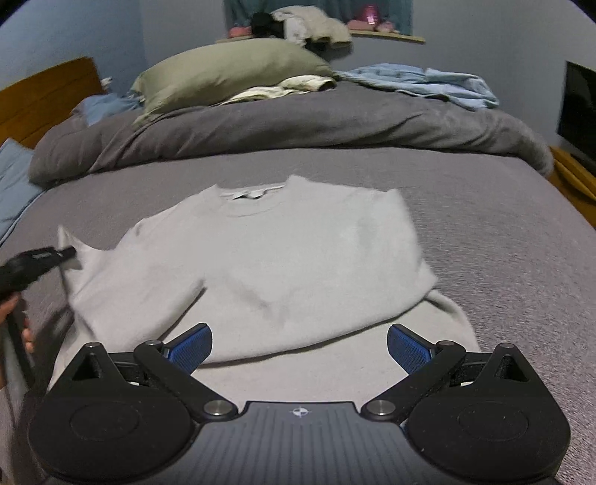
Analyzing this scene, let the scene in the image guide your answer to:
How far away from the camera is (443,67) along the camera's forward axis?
1755mm

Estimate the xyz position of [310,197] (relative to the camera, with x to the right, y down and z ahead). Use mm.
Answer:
(16, -112, 481)

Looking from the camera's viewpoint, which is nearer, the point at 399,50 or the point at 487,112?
the point at 487,112

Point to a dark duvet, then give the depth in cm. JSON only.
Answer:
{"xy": [260, 131], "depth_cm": 67.2}

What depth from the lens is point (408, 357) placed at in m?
0.109

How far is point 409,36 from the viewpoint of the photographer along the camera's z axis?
1668 mm

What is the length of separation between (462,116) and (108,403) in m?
0.904

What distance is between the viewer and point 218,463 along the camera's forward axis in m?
0.040

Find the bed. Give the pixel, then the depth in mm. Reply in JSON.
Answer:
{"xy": [484, 231], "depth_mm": 394}

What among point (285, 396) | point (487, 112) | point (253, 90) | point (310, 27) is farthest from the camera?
point (310, 27)

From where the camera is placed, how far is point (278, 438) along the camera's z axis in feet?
0.157

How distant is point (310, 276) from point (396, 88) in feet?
2.987

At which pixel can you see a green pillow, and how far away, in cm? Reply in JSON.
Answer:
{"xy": [231, 74], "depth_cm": 79.5}

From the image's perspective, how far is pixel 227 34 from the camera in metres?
1.777

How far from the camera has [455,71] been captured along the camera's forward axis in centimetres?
174.5

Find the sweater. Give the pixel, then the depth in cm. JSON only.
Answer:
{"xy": [282, 261], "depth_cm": 37.8}

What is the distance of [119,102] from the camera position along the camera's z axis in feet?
2.992

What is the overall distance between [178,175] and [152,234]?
0.275 metres

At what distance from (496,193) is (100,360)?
2.149ft

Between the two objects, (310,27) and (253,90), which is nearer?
(253,90)

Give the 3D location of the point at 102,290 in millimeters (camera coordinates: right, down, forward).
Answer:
(-313, 46, 359)
